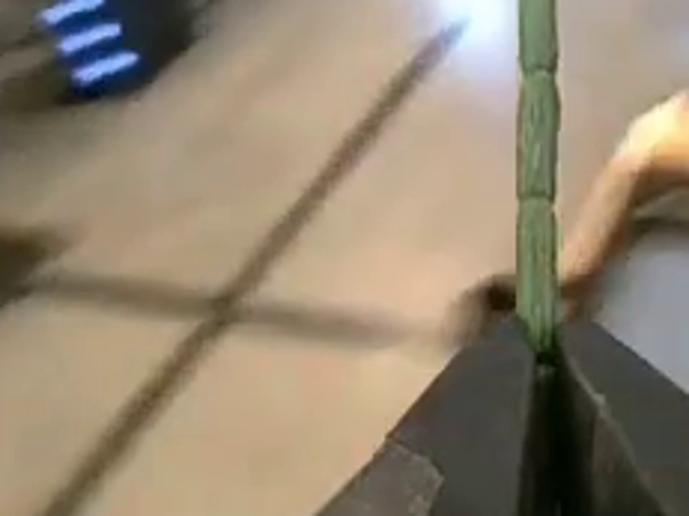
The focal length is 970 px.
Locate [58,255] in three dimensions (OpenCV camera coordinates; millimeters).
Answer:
(-795, -13, 2832)

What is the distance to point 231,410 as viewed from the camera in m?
2.071

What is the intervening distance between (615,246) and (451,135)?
6.071 ft

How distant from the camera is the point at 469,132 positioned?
8.401ft

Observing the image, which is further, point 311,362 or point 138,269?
point 138,269

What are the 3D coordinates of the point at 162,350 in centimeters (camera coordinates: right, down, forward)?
(-41.1, 21.0, 231.3)

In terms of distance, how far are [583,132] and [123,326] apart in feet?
4.036

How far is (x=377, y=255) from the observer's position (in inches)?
90.55

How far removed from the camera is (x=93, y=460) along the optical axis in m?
2.106

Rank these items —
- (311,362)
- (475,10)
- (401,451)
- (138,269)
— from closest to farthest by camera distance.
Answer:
(401,451)
(311,362)
(138,269)
(475,10)

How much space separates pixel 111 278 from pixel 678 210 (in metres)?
2.067

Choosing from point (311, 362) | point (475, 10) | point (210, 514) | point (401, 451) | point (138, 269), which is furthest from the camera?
point (475, 10)

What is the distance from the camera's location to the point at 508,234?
2.177 m

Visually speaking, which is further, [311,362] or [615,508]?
[311,362]

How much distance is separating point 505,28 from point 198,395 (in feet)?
4.984

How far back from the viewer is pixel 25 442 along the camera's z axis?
2.236 metres

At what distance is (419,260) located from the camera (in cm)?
222.1

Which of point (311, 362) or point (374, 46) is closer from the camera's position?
point (311, 362)

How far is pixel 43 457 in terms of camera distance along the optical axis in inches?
85.73

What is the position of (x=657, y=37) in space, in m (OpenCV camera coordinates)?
(0.878, -0.618, 2.596)

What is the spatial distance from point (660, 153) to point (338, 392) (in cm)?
125.4

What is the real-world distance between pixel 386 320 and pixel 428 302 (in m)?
0.098

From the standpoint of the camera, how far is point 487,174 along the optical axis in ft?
7.823
